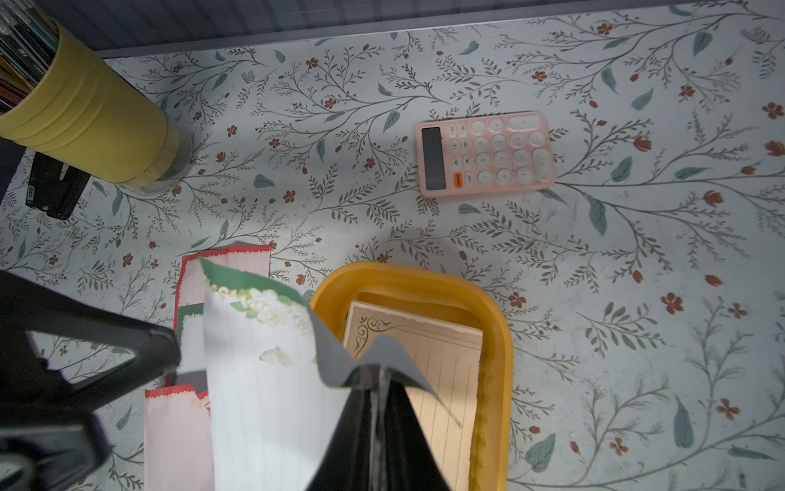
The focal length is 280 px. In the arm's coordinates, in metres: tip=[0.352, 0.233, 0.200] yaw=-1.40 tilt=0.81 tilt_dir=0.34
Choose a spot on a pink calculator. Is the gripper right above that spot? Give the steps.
Pink calculator: at (487, 152)
Where the gripper would land: (383, 398)
Offset right in the image ≈ 0.088 m
Offset up in the image ≈ 0.203 m
Image right, in the arm's axes = (cos(yaw), sin(yaw)) = (cos(-1.40), sin(-1.40)) = (0.170, -0.985)
Image up, in the arm's axes = (-sin(yaw), cos(yaw)) = (0.985, 0.170)
Move = offset right × image right + offset up × image up = 0.088 × (0.170, -0.985) + 0.203 × (0.985, 0.170) = (0.215, -0.052) m
New position = tip + move = (0.352, 0.233) + (0.215, -0.052) = (0.567, 0.181) m
Length of the move = √(0.215² + (-0.052)²) = 0.221 m
Lined up (within 0.02 m)? 0.221 ≥ 0.02, so no
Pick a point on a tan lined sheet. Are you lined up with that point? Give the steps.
Tan lined sheet: at (442, 361)
Where the gripper would land: (383, 398)
Offset right in the image ≈ 0.026 m
Offset up in the image ≈ 0.003 m
Image right, in the arm's axes = (cos(yaw), sin(yaw)) = (cos(-1.40), sin(-1.40)) = (0.170, -0.985)
Image up, in the arm's axes = (-sin(yaw), cos(yaw)) = (0.985, 0.170)
Move = offset right × image right + offset up × image up = 0.026 × (0.170, -0.985) + 0.003 × (0.985, 0.170) = (0.007, -0.025) m
New position = tip + move = (0.352, 0.233) + (0.007, -0.025) = (0.359, 0.208) m
Length of the move = √(0.007² + (-0.025)²) = 0.026 m
Lined up (within 0.02 m)? 0.026 ≥ 0.02, so no
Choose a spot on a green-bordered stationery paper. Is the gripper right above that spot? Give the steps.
Green-bordered stationery paper: at (263, 383)
Where the gripper would land: (383, 398)
Offset right in the image ≈ -0.053 m
Offset up in the image ≈ 0.002 m
Image right, in the arm's axes = (cos(yaw), sin(yaw)) = (cos(-1.40), sin(-1.40)) = (0.170, -0.985)
Image up, in the arm's axes = (-sin(yaw), cos(yaw)) = (0.985, 0.170)
Move = offset right × image right + offset up × image up = -0.053 × (0.170, -0.985) + 0.002 × (0.985, 0.170) = (-0.007, 0.053) m
New position = tip + move = (0.352, 0.233) + (-0.007, 0.053) = (0.345, 0.286) m
Length of the move = √((-0.007)² + 0.053²) = 0.053 m
Lined up (within 0.02 m)? 0.053 ≥ 0.02, so no
